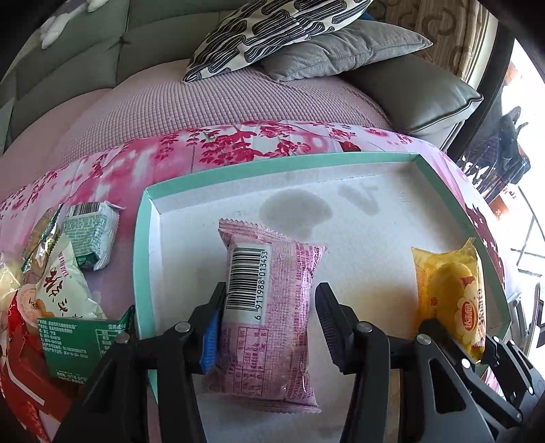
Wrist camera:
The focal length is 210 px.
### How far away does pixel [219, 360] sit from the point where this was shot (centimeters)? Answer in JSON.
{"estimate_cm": 7.9}

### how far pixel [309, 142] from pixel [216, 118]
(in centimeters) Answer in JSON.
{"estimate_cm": 13.2}

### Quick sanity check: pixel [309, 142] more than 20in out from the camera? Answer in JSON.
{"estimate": false}

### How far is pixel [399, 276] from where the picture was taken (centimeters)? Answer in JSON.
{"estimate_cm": 14.2}

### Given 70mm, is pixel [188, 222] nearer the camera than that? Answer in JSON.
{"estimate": false}

